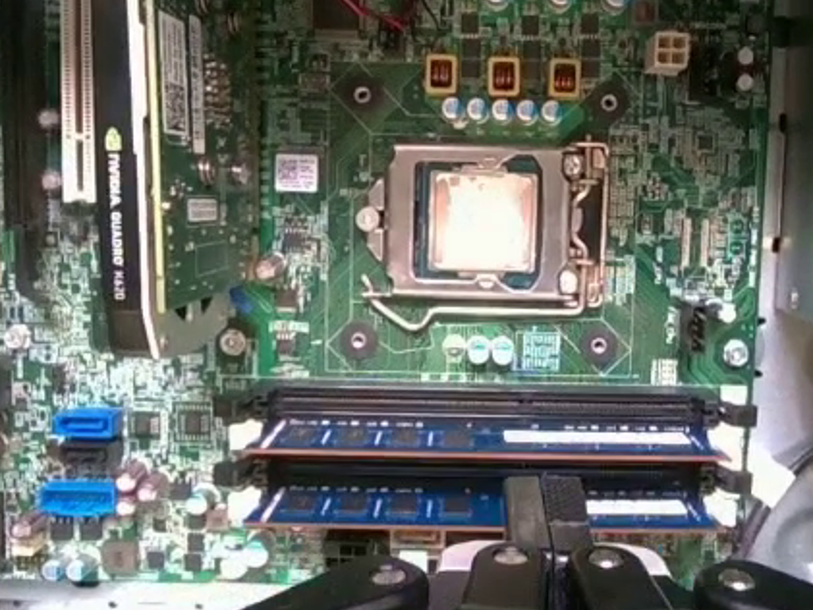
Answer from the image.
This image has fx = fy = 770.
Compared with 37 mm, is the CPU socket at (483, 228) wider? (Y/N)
Y
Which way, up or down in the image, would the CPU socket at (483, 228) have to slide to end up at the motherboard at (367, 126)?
Up
